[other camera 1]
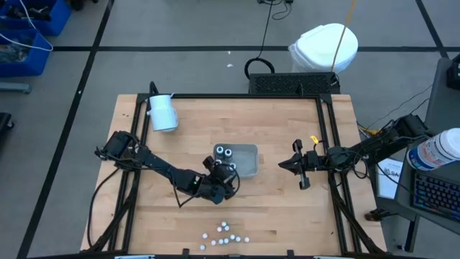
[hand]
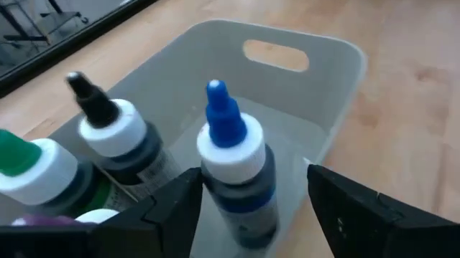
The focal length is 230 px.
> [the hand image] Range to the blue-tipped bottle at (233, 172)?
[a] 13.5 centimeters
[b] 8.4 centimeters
b
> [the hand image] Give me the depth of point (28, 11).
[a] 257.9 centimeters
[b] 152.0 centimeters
a
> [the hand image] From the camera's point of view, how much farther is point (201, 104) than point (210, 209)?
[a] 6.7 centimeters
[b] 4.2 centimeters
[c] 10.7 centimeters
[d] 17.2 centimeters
a
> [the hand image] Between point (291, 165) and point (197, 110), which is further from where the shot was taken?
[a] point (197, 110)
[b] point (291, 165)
a
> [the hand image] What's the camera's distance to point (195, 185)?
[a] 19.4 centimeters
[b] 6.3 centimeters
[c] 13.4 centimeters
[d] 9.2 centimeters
d
